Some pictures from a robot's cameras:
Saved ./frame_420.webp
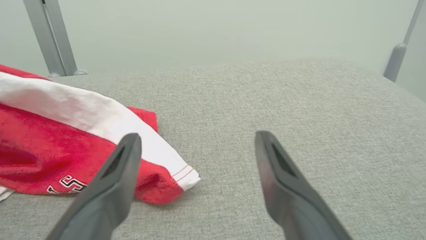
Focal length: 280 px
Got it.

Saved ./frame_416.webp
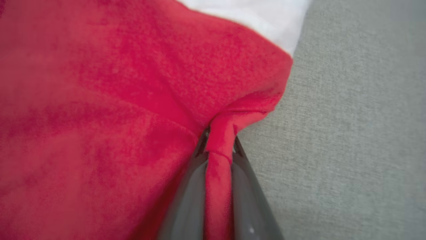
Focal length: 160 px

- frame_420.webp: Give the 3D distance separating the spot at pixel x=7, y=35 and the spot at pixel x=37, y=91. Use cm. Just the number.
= 59.8
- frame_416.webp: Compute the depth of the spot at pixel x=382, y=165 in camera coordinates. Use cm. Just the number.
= 10.9
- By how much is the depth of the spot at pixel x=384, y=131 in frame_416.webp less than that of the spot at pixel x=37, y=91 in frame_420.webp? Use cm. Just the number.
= 8.6
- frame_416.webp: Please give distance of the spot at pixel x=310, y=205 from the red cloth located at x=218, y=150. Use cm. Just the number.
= 7.0
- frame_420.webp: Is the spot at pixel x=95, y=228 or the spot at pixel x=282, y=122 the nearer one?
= spot at pixel x=95, y=228
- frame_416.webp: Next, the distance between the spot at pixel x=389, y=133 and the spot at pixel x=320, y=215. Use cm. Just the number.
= 8.4
